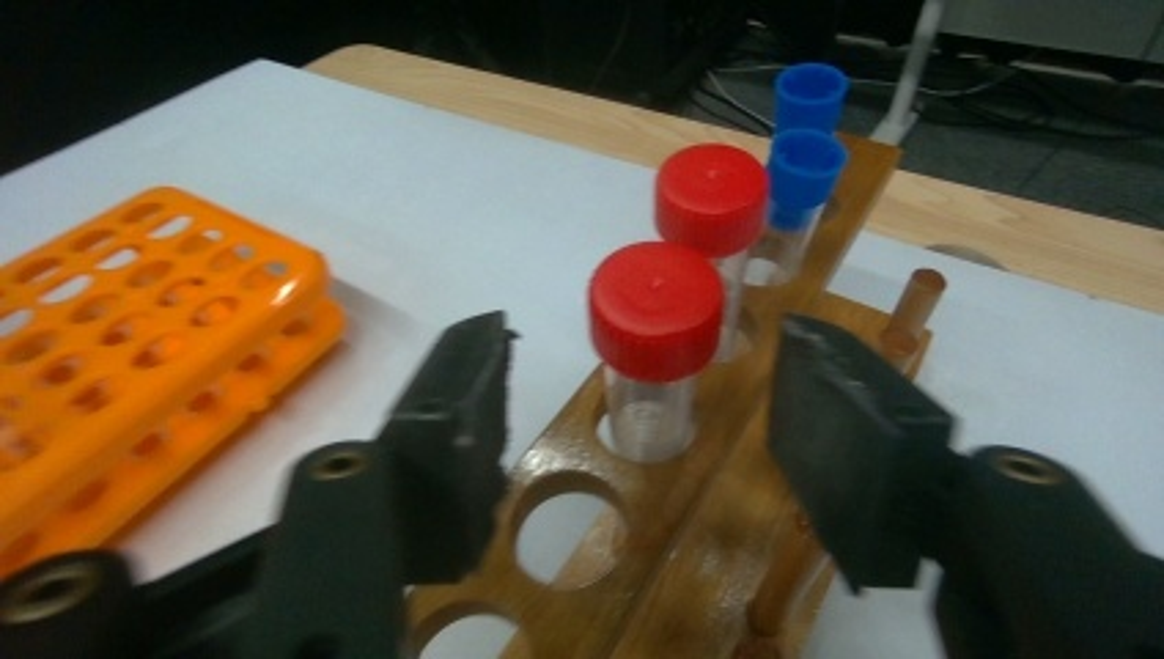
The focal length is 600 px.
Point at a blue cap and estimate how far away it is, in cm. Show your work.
Position in the image: (811, 157)
Edge pixels: (792, 226), (814, 130)
Size in pixels = sqrt((814 - 792)^2 + (226 - 130)^2) = 98 px
Actual size ≈ 2.2 cm
Depth = focal length * actual size / size in pixels = 600 * 2.2 / 98 = 13.5 cm
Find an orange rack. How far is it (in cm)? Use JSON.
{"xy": [171, 314], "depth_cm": 21.9}
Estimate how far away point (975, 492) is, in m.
0.061
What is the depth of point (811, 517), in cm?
8.4
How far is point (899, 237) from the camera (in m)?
0.324
